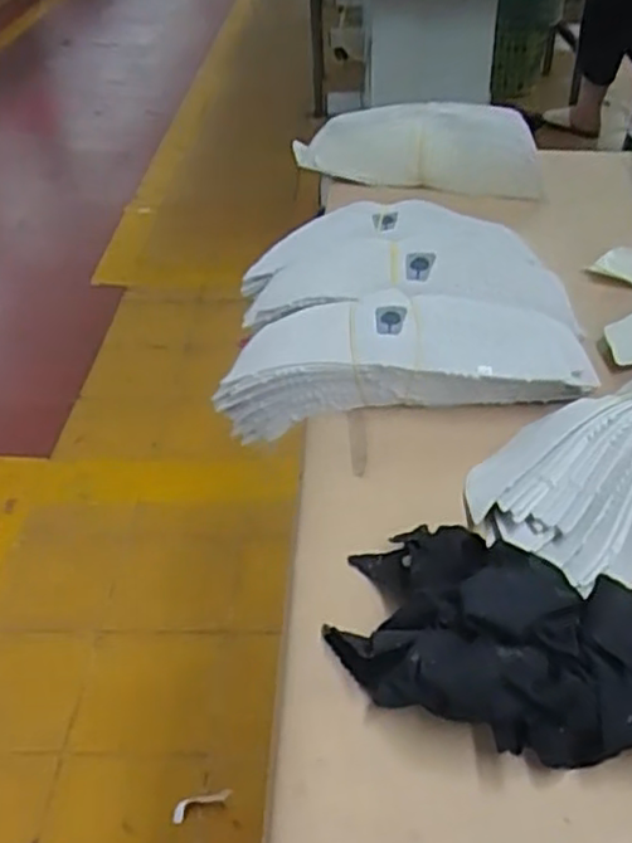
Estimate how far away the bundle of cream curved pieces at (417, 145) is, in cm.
71.3
